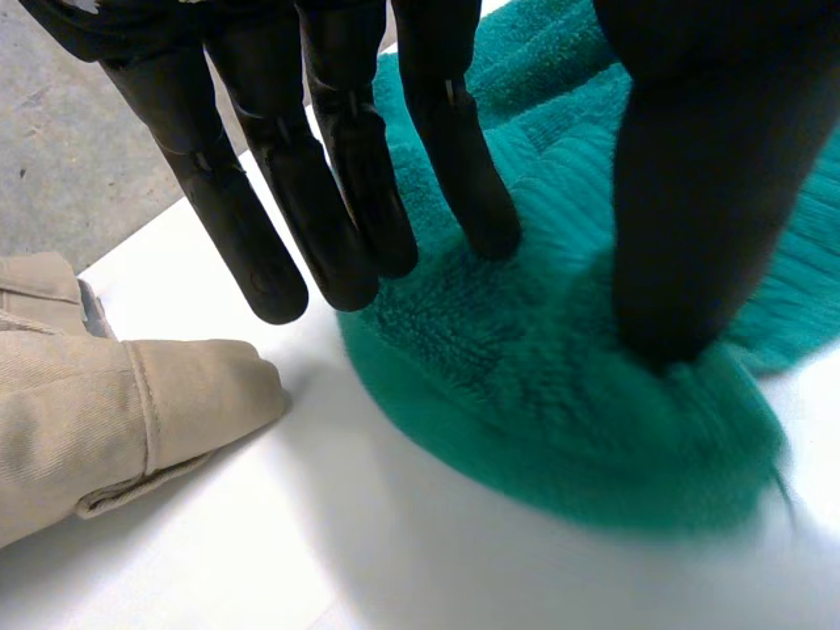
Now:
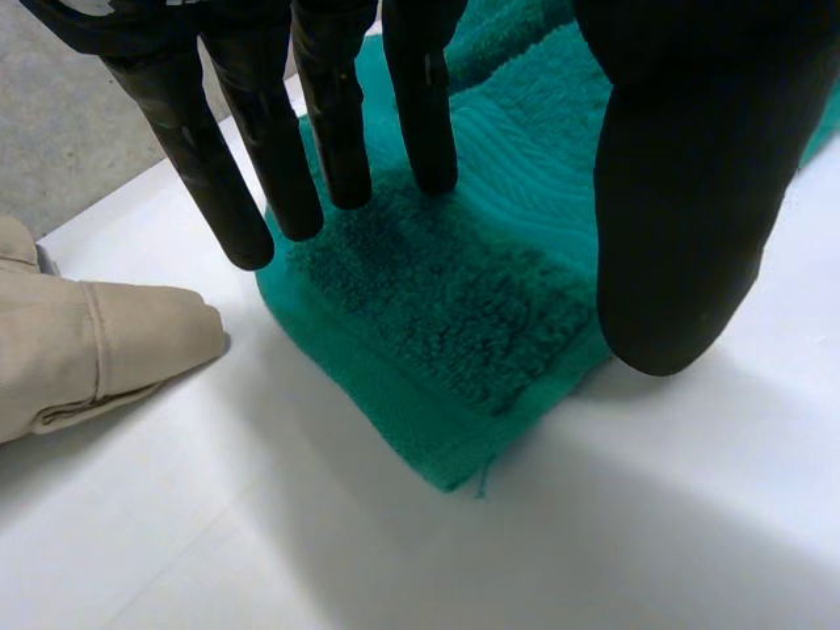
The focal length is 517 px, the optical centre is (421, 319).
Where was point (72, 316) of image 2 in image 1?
[116, 386]
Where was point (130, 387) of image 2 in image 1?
[183, 459]
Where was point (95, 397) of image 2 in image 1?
[144, 473]
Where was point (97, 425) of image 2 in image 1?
[147, 502]
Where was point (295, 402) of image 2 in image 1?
[373, 481]
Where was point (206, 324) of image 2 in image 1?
[263, 383]
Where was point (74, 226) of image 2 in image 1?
[116, 256]
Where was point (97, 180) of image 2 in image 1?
[137, 208]
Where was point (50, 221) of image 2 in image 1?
[93, 251]
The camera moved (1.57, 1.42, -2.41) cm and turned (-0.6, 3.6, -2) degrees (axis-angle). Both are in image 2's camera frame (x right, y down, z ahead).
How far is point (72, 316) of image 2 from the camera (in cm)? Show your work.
In image 1: (116, 386)
Lens distortion: small
With the camera's turn undone = (116, 386) rotated by (0.6, -3.6, 2) degrees = (69, 371)
Shift in y = 371 - 316 = 55 px
Pixels from centre = 371 - 319 = 52 px
Depth = (focal length * move down - pixels from centre * move ahead) / shift = (517 * 1.42 - 52 * (-2.41)) / 55 = (734.14 - (-125.32)) / 55 = 859.46 / 55 = 15.6 cm
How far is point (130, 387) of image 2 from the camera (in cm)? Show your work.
In image 1: (183, 459)
Lens distortion: small
With the camera's turn undone = (183, 459) rotated by (0.6, -3.6, 2) degrees = (138, 448)
Shift in y = 448 - 387 = 61 px
Pixels from centre = 448 - 319 = 129 px
Depth = (focal length * move down - pixels from centre * move ahead) / shift = (517 * 1.42 - 129 * (-2.41)) / 61 = (734.14 - (-310.89)) / 61 = 1045.03 / 61 = 17.1 cm
